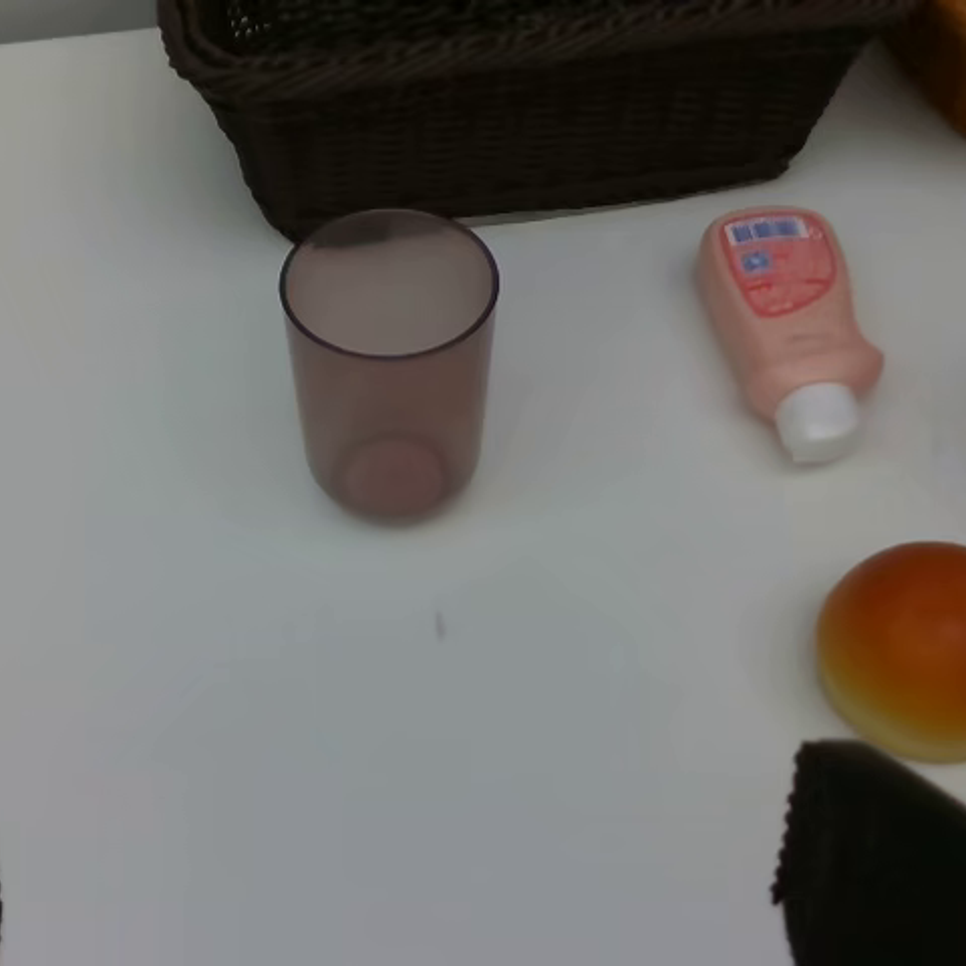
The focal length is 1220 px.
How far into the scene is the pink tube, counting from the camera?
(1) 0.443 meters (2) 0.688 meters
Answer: (1) 0.443 meters
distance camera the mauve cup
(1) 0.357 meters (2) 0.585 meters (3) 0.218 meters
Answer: (1) 0.357 meters
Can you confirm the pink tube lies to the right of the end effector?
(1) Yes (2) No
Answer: (1) Yes
